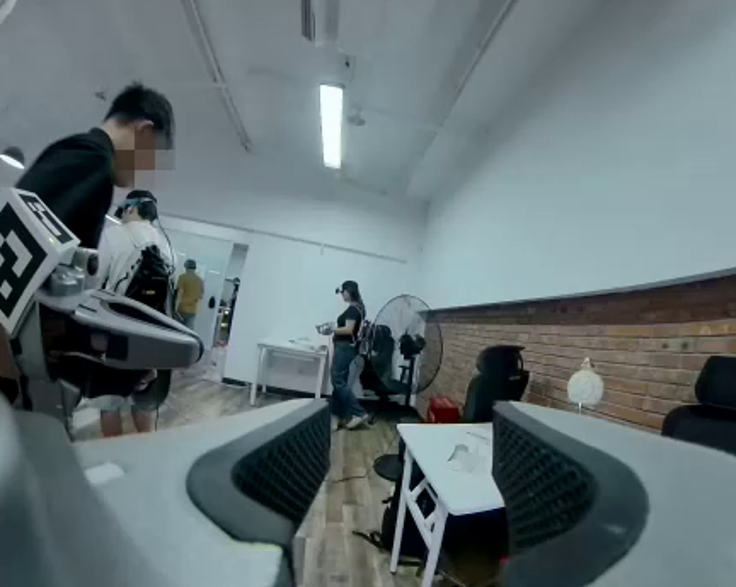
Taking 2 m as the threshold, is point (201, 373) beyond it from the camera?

yes

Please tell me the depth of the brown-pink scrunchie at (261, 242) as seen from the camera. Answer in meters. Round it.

I'd need a view that shows the brown-pink scrunchie, and this one doesn't.

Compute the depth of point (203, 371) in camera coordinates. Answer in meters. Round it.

From where the picture was taken, point (203, 371) is about 3.5 m away.

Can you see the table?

yes

